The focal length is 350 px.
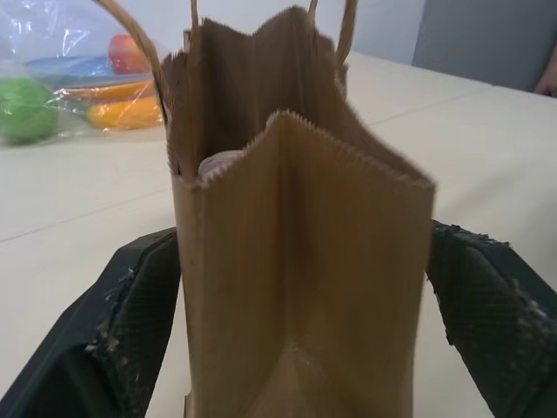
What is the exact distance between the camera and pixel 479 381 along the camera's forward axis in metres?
0.07

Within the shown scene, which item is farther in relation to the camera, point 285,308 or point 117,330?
point 285,308

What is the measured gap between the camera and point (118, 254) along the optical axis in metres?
0.07

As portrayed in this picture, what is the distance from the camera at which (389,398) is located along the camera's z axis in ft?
0.28

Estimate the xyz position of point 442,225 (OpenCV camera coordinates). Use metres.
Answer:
(0.040, 0.004, 0.084)

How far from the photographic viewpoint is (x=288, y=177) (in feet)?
0.30

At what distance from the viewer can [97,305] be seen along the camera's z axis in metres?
0.06

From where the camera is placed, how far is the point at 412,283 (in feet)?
0.26

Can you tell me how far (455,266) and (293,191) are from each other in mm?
42

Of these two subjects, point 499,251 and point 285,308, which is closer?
point 499,251

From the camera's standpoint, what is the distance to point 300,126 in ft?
0.27

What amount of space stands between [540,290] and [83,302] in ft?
0.27

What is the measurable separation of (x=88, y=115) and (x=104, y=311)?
0.47 m

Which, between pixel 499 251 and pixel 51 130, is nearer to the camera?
pixel 499 251

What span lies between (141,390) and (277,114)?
0.07 metres

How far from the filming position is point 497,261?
67 millimetres

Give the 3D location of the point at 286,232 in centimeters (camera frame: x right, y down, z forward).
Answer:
(0.3, 0.6, 10.1)
